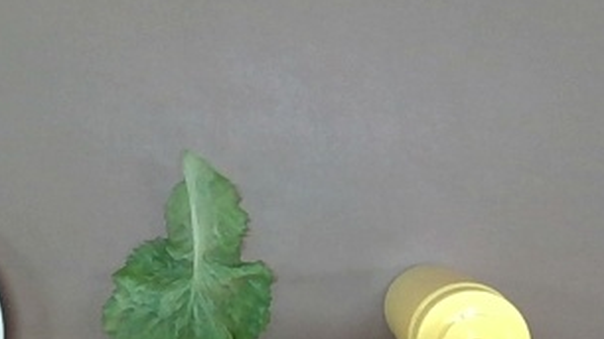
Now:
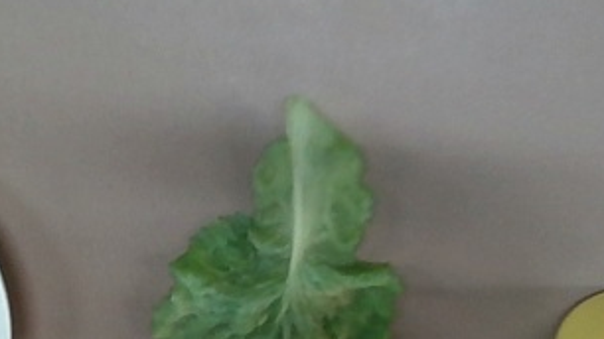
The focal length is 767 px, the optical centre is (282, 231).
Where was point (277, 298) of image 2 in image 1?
[187, 289]
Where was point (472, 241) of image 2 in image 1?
[318, 241]
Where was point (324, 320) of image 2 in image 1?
[222, 304]
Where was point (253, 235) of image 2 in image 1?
[169, 249]
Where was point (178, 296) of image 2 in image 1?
[120, 295]
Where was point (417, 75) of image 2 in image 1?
[268, 134]
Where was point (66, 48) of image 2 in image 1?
[36, 136]
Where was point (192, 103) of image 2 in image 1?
[122, 165]
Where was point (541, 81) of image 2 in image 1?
[349, 131]
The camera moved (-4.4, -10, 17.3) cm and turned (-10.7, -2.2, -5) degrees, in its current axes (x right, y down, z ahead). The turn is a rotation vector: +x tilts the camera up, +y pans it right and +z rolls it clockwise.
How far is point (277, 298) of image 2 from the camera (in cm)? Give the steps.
In image 1: (187, 289)
Lens distortion: small
With the camera's turn undone = (187, 289) rotated by (10.7, 2.2, 5) degrees = (218, 138)
Disparity in y = 138 - 298 = -160 px
Pixels from centre = 138 - 231 = -93 px
Depth = (focal length * move down - pixels from centre * move ahead) / disparity = (767 * (-10) - (-93) * 17.3) / (-160) = (-7670 - (-1608.9)) / (-160) = -6061.1 / (-160) = 37.9 cm
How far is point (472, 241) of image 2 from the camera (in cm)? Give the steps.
In image 1: (318, 241)
Lens distortion: small
With the camera's turn undone = (318, 241) rotated by (10.7, 2.2, 5) degrees = (354, 101)
Disparity in y = 101 - 241 = -140 px
Pixels from centre = 101 - 231 = -130 px
Depth = (focal length * move down - pixels from centre * move ahead) / disparity = (767 * (-10) - (-130) * 17.3) / (-140) = (-7670 - (-2249)) / (-140) = -5421 / (-140) = 38.7 cm
